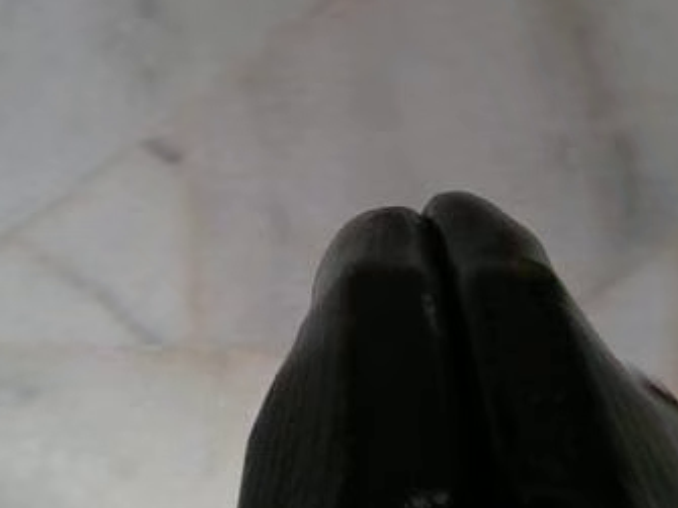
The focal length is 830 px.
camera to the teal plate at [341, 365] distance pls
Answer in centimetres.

no teal plate visible

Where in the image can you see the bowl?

no bowl in this image

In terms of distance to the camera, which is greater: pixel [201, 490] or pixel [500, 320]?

pixel [201, 490]

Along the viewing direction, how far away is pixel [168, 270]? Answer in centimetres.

roughly 65.0cm

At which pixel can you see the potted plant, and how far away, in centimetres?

no potted plant in view

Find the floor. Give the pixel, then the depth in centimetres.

[15, 98], 66.3cm

